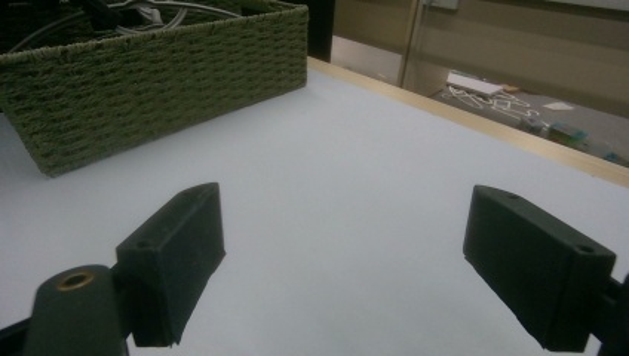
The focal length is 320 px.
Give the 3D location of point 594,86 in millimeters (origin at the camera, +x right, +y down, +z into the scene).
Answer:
(1121, -365, 1281)

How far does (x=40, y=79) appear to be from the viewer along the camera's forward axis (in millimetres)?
294

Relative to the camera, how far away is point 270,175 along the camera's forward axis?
0.346 m

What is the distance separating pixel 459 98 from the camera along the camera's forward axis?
2.116 meters

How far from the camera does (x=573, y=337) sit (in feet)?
0.234

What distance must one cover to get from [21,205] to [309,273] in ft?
0.922

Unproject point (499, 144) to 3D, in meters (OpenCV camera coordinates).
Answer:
(0.237, -0.043, 0.410)

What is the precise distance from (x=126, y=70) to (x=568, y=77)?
5.322ft

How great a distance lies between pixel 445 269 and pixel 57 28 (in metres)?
0.627

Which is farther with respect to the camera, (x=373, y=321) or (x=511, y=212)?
(x=373, y=321)

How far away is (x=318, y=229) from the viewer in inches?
11.29

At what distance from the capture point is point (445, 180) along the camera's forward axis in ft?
1.141

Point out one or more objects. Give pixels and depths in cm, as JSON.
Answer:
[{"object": "basket", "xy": [163, 82], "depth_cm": 37.2}]

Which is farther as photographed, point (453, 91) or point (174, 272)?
point (453, 91)

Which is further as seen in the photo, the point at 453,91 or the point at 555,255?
the point at 453,91

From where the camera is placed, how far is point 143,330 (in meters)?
0.067

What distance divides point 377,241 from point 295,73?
0.336 m

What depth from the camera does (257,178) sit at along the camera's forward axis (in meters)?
0.342
